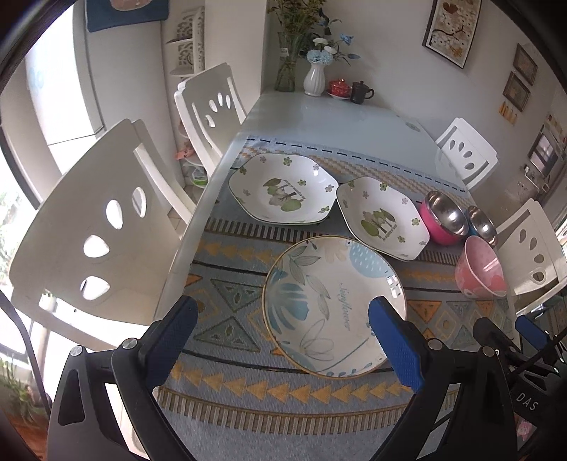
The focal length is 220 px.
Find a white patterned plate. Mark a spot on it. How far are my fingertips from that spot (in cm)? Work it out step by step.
Where the fingertips would meet: at (280, 293), depth ≈ 13.1 cm
White patterned plate: at (276, 188), depth ≈ 40.4 cm
Forward = object depth - fingertip depth = 40.4 - 13.1 = 27.3 cm
Right of the fingertips ≈ -0.8 cm
Down from the fingertips ≈ -12.6 cm
Straight-line distance = √(forward² + right² + down²) = √(27.3² + (-0.8)² + (-12.6)²) = 30.1 cm
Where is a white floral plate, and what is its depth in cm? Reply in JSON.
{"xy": [319, 288], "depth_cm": 29.4}
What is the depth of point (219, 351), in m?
0.24
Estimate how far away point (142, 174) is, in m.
0.33
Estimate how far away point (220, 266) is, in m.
0.31
